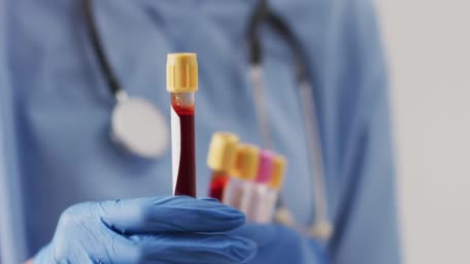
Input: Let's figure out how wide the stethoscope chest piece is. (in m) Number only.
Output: 0.045
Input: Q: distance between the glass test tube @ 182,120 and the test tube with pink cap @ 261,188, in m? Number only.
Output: 0.140
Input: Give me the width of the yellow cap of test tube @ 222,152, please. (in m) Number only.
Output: 0.015
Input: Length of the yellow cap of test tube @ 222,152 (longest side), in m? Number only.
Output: 0.022
